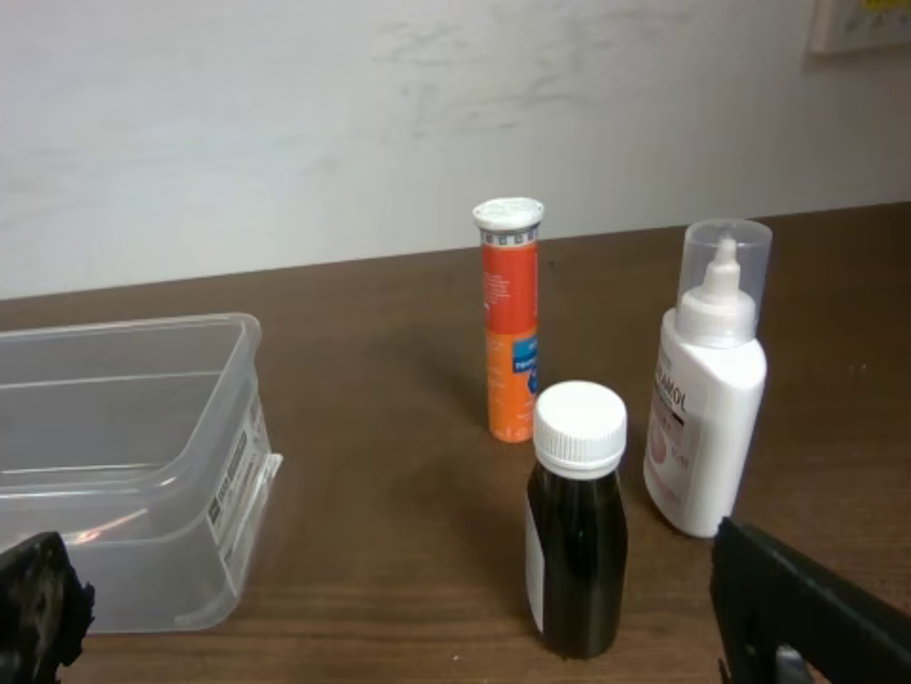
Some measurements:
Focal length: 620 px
To push the dark bottle @ x=576, y=512 toward the gripper, which side of it should your hand go on, right or left, as seen from the camera?
Answer:
Right.
The arm sets a ruler down so it separates the orange tube from the white bottle @ x=710, y=371. Which side of the ruler is the orange tube on in the image, left or right?
Answer:
Left.
Which way would a fan aimed from the orange tube at the white bottle @ x=710, y=371 push the air, right or left as seen by the camera?
Answer:
Right.
